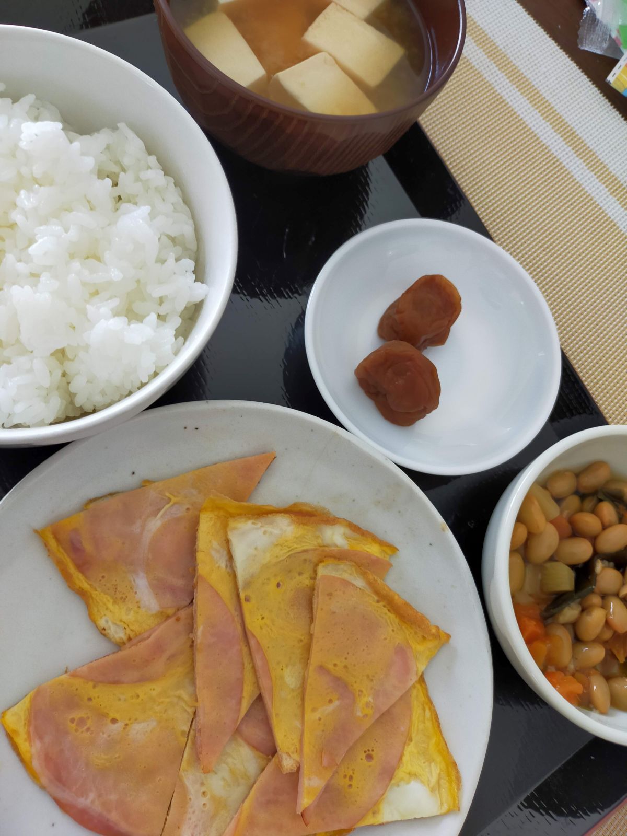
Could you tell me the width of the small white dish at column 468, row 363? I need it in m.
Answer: Somewhere near 0.089 m.
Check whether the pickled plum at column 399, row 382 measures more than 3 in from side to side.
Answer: no
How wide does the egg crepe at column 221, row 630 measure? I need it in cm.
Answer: Roughly 4.0 cm.
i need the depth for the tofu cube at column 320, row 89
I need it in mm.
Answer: It's 297 mm away.
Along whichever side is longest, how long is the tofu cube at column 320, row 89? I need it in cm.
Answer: That's around 3.6 cm.
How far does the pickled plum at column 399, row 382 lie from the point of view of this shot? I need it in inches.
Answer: The pickled plum at column 399, row 382 sits about 12.3 in away.
